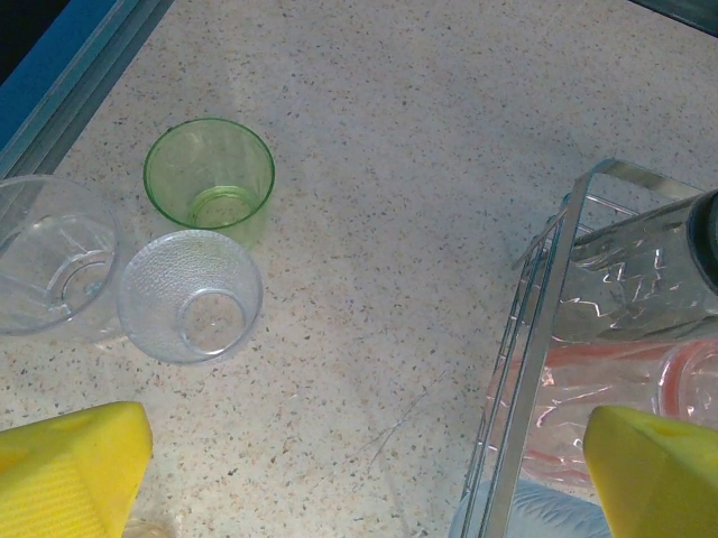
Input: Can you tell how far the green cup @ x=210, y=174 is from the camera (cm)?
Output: 32.1 cm
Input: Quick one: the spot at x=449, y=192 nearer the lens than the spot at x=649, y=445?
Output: no
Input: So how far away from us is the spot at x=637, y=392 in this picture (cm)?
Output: 17.4 cm
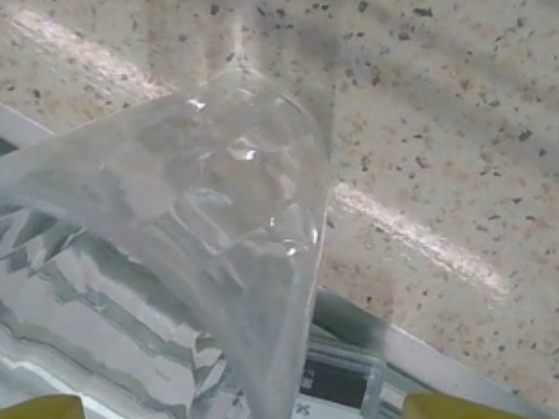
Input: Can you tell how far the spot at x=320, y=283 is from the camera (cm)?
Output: 25.1 cm
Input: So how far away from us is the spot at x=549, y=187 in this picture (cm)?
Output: 22.3 cm
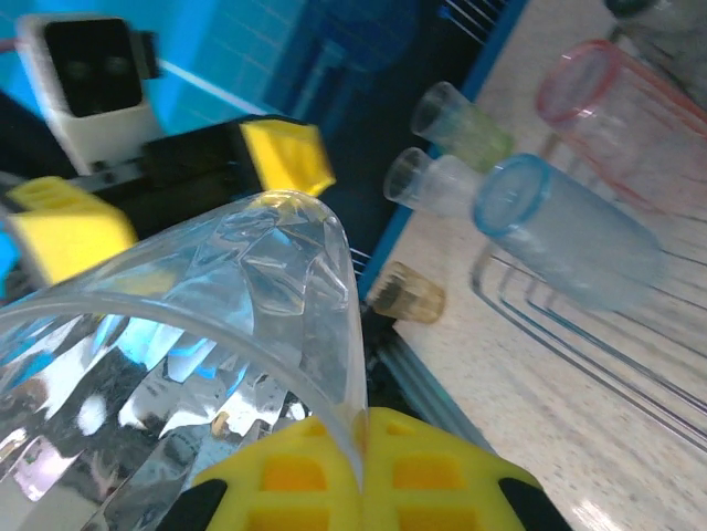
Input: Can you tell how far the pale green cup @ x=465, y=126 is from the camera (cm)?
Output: 58.0 cm
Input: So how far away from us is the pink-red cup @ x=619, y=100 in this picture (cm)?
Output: 28.5 cm
